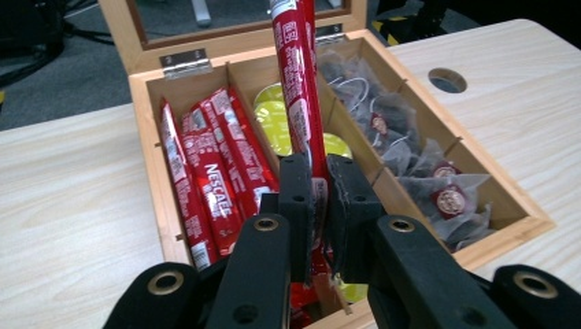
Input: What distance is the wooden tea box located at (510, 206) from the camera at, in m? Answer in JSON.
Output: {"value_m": 0.196}
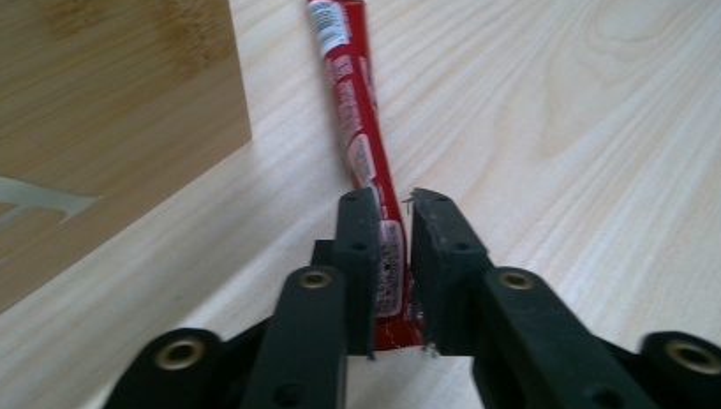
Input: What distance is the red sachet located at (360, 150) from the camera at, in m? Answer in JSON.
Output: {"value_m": 0.114}
